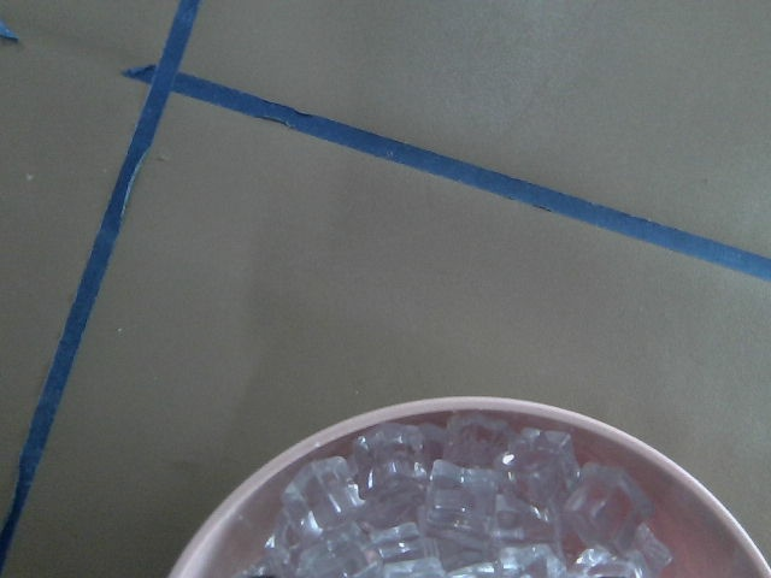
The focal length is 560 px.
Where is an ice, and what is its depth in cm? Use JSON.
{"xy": [606, 508], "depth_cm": 20.3}
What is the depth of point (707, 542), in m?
0.180
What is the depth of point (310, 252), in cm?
26.6
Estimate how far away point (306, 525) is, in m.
0.211
